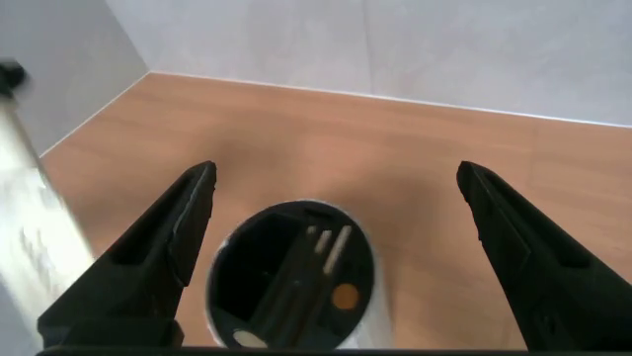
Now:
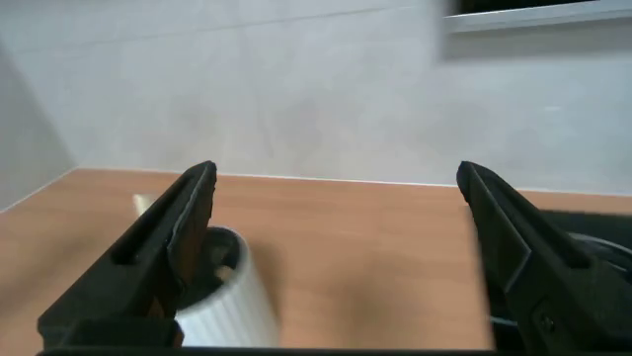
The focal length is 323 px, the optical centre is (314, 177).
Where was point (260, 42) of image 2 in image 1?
out of view
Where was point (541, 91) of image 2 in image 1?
out of view
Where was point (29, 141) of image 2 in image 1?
[99, 44]
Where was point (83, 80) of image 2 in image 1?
out of view
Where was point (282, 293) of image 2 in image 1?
[398, 273]
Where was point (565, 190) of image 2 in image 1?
out of view
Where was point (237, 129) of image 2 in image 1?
[334, 32]
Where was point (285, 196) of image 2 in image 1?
[394, 128]
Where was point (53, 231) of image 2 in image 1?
[134, 150]
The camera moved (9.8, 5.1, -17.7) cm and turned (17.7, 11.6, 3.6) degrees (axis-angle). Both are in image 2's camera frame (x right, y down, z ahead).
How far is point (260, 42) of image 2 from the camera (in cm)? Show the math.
Match in image 1: out of view, so can't triangulate
Depth ≈ 70.4 cm
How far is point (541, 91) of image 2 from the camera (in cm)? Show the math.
Match in image 1: out of view, so can't triangulate
Depth ≈ 60.6 cm
